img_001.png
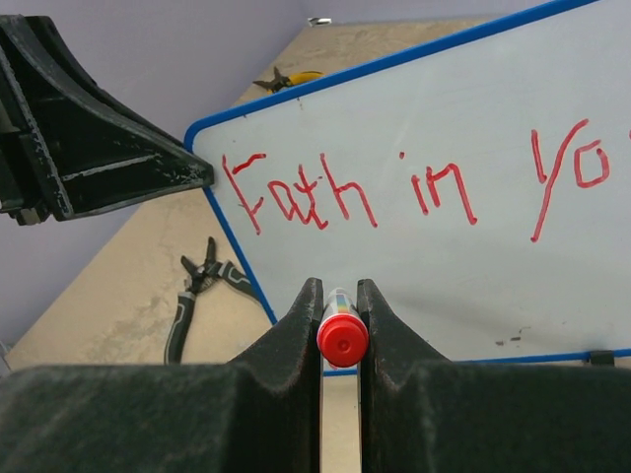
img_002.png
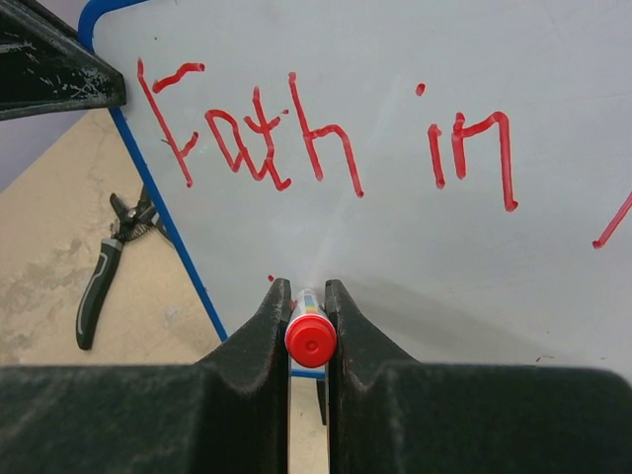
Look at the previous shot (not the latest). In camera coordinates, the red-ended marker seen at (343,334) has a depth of 9.6 centimetres.
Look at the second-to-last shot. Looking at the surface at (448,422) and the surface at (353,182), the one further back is the surface at (353,182).
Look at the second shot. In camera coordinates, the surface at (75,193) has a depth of 45.9 centimetres.
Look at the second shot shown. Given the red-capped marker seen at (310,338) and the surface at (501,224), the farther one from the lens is the surface at (501,224).
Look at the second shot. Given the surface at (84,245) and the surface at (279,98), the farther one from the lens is the surface at (84,245).
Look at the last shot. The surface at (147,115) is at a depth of 17.9 centimetres.
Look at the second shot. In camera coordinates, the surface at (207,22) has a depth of 15.1 centimetres.
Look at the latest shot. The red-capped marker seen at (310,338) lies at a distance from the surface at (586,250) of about 12.5 centimetres.
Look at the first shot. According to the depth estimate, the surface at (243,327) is 42.9 centimetres from the camera.
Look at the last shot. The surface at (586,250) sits 16.1 centimetres from the camera.
